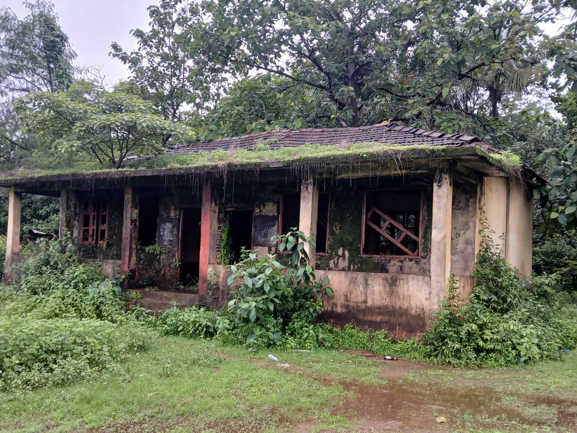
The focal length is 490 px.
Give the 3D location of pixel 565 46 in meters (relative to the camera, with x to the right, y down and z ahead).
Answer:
(5.42, -3.33, 9.77)

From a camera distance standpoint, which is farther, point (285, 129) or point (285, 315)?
point (285, 129)

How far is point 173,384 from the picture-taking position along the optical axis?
546 centimetres

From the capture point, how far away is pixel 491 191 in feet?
28.8

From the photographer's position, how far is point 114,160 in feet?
37.7

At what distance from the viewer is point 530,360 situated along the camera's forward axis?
6.84 metres

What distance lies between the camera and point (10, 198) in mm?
12184

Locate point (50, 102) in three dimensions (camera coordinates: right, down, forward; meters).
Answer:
(-5.27, -2.53, 10.74)

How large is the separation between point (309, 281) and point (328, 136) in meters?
3.91

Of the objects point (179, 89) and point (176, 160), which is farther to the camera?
point (179, 89)

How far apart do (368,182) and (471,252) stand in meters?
2.15

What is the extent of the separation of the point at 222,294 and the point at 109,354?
340cm

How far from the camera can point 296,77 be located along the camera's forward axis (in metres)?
16.7

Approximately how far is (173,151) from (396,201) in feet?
20.9

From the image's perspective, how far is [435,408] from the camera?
5.04m

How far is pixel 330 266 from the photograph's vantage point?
30.6 ft

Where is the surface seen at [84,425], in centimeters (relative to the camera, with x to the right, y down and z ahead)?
(-181, 185, 430)

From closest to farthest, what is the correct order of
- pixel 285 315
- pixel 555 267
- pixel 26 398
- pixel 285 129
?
pixel 26 398
pixel 285 315
pixel 285 129
pixel 555 267

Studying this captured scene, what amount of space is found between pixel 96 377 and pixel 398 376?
3613 mm

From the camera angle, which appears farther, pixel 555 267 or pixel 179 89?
pixel 179 89

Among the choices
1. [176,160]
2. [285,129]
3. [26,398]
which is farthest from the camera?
[285,129]

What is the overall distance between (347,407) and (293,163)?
171 inches

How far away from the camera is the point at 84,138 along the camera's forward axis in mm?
10836
